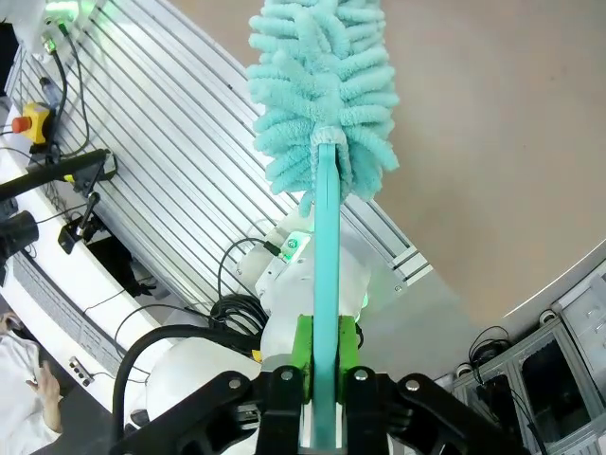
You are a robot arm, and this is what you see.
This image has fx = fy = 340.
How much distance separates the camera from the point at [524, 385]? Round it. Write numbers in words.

one hundred eleven centimetres

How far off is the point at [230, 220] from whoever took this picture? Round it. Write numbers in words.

sixty-one centimetres

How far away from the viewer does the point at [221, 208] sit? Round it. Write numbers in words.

sixty centimetres

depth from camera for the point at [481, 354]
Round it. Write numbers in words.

one hundred forty-one centimetres

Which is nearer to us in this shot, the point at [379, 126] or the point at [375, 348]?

the point at [379, 126]

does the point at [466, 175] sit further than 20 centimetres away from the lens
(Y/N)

Y

